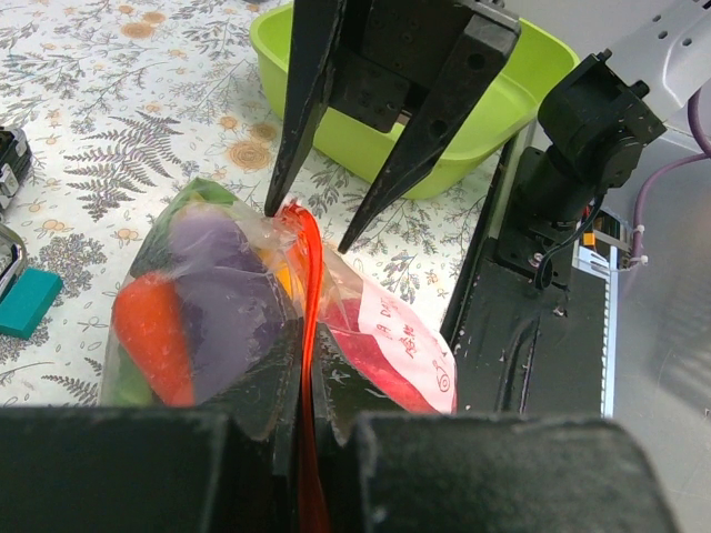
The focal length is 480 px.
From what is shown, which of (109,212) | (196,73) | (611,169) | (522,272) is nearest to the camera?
(109,212)

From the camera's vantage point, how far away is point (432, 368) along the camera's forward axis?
0.181 meters

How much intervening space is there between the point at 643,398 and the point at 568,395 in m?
0.068

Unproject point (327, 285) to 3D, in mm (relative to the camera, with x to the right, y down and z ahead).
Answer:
(-12, 8, 188)

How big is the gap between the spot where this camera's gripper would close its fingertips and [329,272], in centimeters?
5.1

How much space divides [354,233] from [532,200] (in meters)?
0.305

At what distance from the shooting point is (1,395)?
0.285 meters

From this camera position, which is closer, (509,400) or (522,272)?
(509,400)

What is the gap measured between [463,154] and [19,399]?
0.386 metres

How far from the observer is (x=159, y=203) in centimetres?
41.3

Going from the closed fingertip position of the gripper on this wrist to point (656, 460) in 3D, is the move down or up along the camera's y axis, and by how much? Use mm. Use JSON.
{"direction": "down", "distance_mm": 123}

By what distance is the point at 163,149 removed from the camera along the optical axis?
0.457 m

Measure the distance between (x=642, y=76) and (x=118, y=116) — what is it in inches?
18.62

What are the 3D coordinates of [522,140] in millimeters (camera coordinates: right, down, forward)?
(203, -155, 606)

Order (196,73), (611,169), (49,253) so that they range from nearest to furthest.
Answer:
(49,253), (611,169), (196,73)

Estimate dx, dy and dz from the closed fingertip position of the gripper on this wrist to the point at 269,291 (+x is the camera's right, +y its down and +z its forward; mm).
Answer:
(-15, -12, 17)

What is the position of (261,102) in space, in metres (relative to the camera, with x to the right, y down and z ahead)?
(-0.108, -0.187, 0.540)

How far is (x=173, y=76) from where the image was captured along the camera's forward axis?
1.756 feet

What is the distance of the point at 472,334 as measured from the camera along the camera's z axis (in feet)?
1.321

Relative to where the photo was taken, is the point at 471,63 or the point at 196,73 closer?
the point at 471,63

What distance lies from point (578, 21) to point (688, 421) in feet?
1.741

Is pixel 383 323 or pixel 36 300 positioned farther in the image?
pixel 36 300

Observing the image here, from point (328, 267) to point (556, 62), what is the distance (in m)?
0.544

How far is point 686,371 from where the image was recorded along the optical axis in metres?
0.429

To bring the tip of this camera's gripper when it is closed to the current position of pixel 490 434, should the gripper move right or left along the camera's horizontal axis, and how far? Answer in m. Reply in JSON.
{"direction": "right", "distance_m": 0.025}

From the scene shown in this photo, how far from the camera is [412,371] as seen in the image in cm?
17.6

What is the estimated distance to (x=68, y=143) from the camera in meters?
0.433
